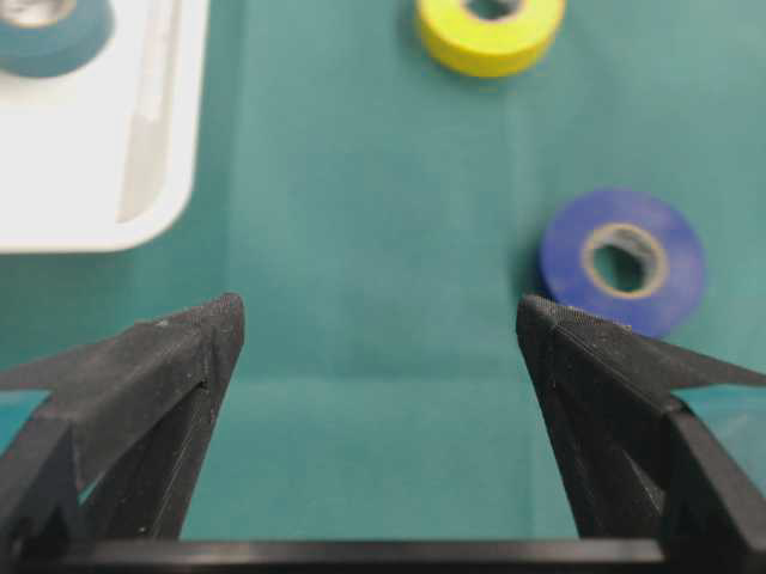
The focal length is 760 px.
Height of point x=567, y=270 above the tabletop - 1.9cm.
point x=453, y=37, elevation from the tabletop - 1.8cm.
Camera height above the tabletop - 32.8cm.
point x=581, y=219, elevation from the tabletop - 1.9cm.
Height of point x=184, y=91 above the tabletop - 4.1cm.
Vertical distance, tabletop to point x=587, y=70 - 0.0cm.
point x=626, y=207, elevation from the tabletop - 1.9cm.
